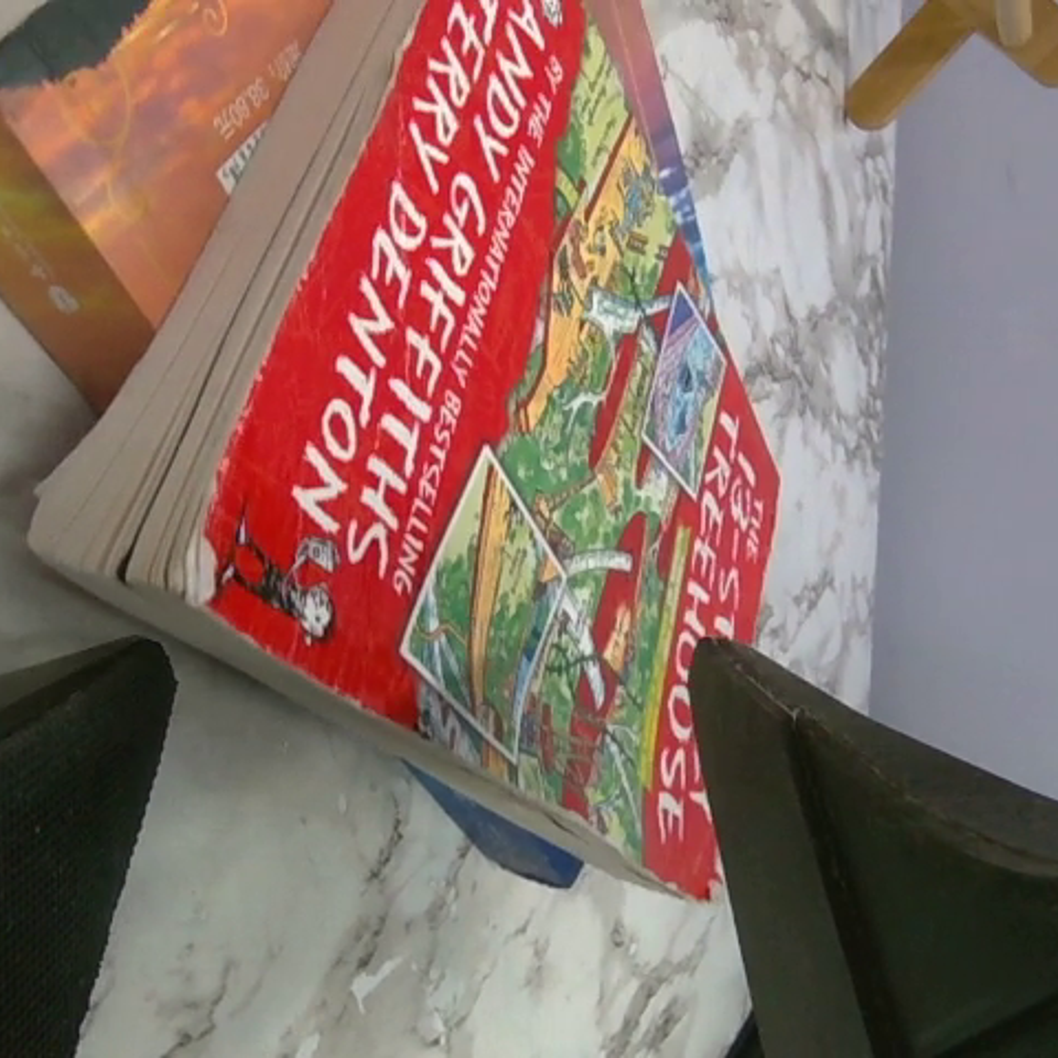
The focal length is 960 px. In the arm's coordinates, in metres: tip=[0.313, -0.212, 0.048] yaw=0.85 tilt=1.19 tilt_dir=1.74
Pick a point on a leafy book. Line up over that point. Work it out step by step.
Leafy book: at (415, 483)
Going straight down, the gripper lands at: (427, 659)
Offset right in the image ≈ -0.012 m
Offset up in the image ≈ 0.027 m
Image right, in the arm's axes = (cos(yaw), sin(yaw)) = (cos(0.85), sin(0.85)) = (0.660, 0.751)
Image up, in the arm's axes = (-sin(yaw), cos(yaw)) = (-0.751, 0.660)
Move = offset right · image right + offset up · image up = -0.012 · (0.660, 0.751) + 0.027 · (-0.751, 0.660) = (-0.028, 0.009) m
New position = tip + move = (0.313, -0.212) + (-0.028, 0.009) = (0.285, -0.203) m
Distance to move = √((-0.028)² + 0.009²) = 0.029 m
Already lined up (within 0.02 m)? 0.029 ≥ 0.02, so no
